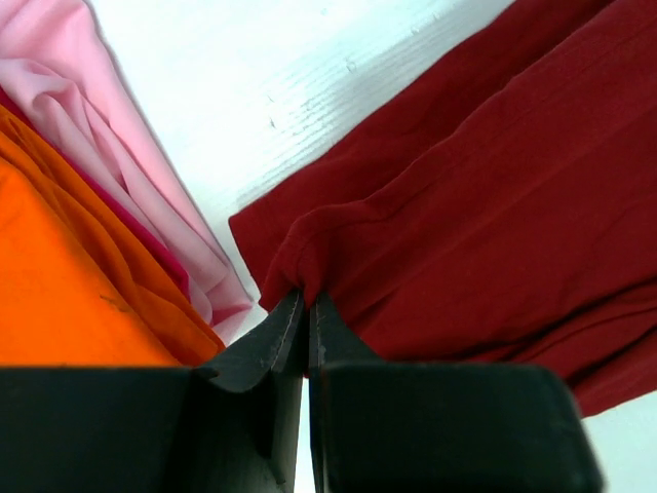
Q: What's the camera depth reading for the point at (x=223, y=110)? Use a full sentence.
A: The distance between the lens and the point at (x=223, y=110) is 21.6 centimetres.
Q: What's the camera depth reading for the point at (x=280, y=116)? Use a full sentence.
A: The distance between the lens and the point at (x=280, y=116) is 21.5 centimetres.
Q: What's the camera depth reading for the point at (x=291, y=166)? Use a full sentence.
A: The distance between the lens and the point at (x=291, y=166) is 22.4 centimetres.
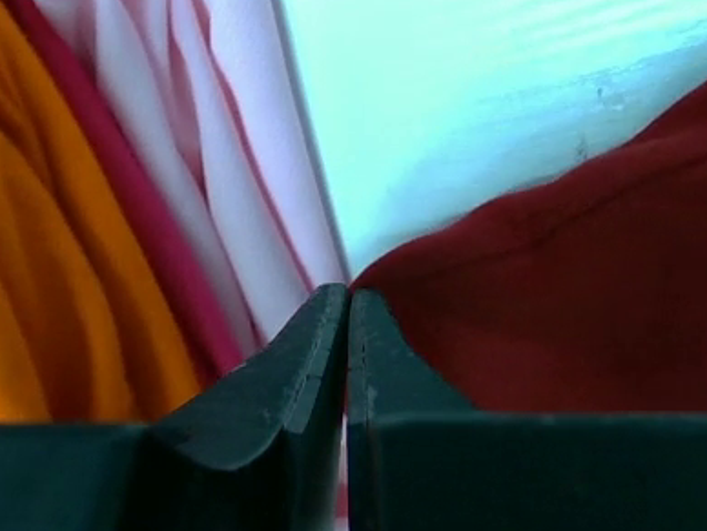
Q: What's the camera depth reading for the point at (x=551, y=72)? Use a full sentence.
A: The distance between the lens and the point at (x=551, y=72) is 13.0 centimetres.
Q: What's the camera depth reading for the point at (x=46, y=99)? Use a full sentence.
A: The distance between the lens and the point at (x=46, y=99) is 14.3 centimetres.
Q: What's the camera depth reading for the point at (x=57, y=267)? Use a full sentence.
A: The distance between the lens and the point at (x=57, y=267) is 14.2 centimetres.
